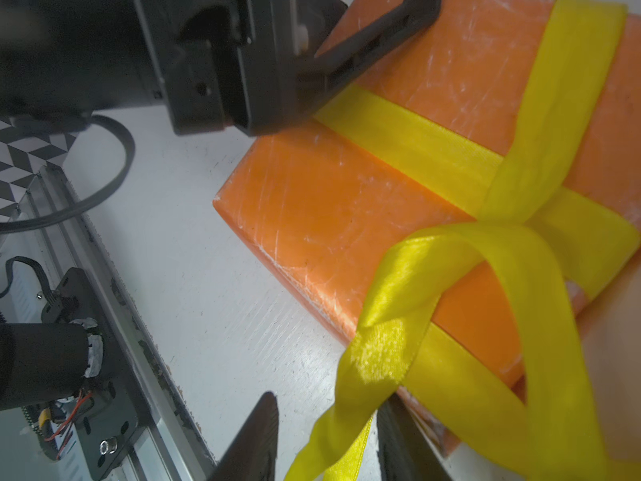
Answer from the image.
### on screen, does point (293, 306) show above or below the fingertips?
In the image, point (293, 306) is above the fingertips.

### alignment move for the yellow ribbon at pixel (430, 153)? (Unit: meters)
Slide 0.037 metres to the right and 0.073 metres up.

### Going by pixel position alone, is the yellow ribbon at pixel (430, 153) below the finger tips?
No.

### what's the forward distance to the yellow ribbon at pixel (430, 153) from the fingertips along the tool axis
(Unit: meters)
0.039 metres more.

